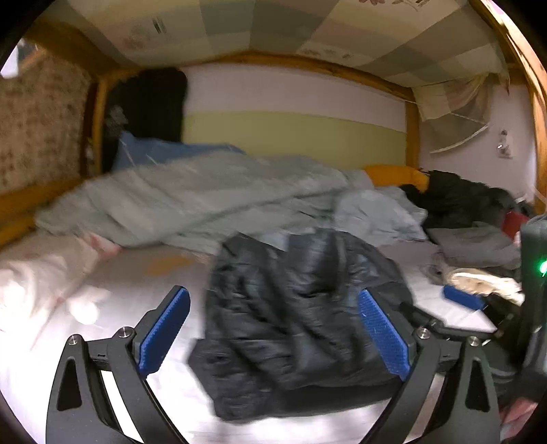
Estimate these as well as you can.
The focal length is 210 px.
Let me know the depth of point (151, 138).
89.4 cm
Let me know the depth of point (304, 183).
78.5 cm
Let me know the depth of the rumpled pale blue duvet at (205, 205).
62.8 cm
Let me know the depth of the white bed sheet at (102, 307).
29.4 cm
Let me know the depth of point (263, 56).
88.3 cm
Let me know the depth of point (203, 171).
72.2 cm
